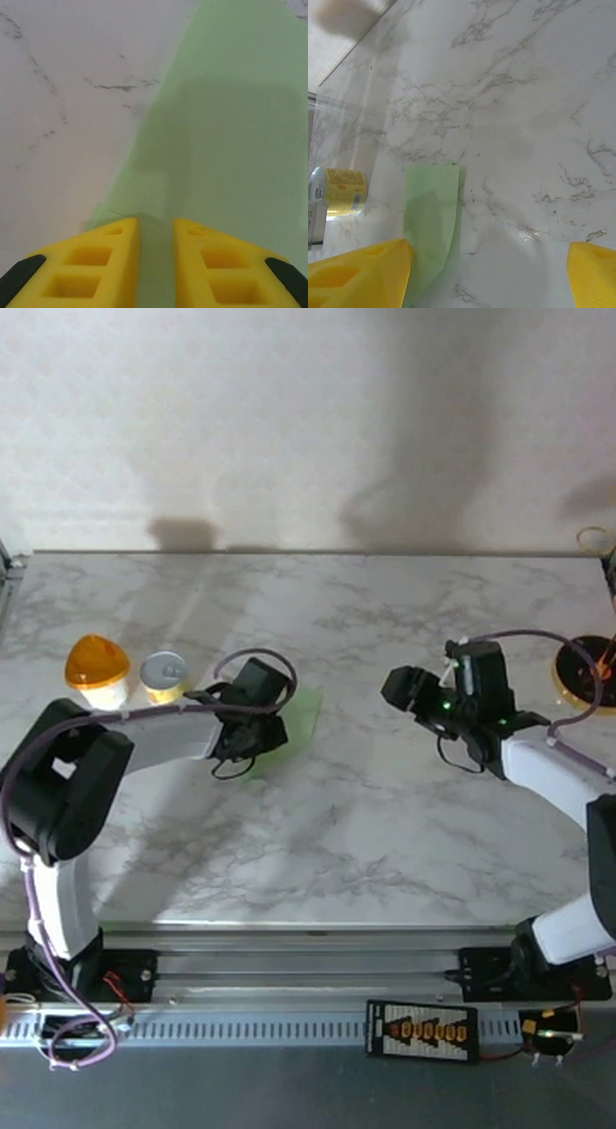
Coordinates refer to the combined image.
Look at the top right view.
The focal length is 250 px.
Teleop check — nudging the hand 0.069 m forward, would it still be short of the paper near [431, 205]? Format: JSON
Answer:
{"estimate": true}
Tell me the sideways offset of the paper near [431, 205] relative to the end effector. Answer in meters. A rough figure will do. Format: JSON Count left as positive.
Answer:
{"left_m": 0.07}
